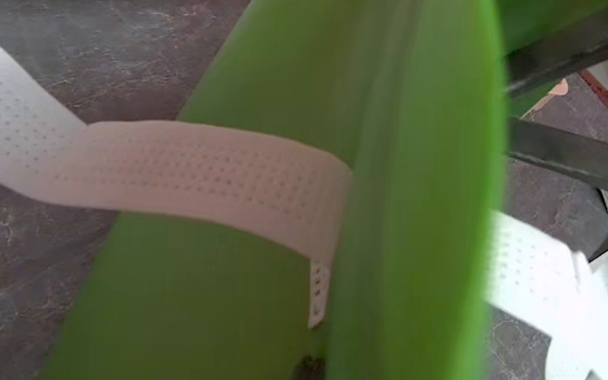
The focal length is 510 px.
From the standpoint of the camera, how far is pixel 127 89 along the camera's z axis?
0.350 metres

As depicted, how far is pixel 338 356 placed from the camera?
7.9 centimetres

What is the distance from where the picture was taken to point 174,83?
0.368 metres

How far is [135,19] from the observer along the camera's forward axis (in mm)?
384

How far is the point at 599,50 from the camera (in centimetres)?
13.4

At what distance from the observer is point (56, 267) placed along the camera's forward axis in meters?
0.280
